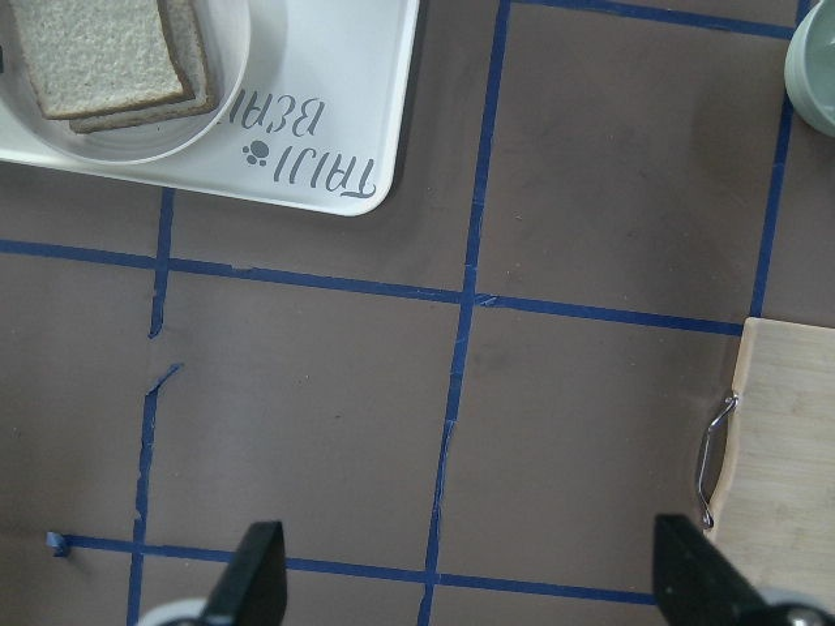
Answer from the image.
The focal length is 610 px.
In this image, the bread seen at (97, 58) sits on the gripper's left.
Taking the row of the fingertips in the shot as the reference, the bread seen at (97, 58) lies above it.
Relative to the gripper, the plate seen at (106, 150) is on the left.
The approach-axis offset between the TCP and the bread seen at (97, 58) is 28.5 cm.
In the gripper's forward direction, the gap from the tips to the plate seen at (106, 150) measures 32.5 cm.
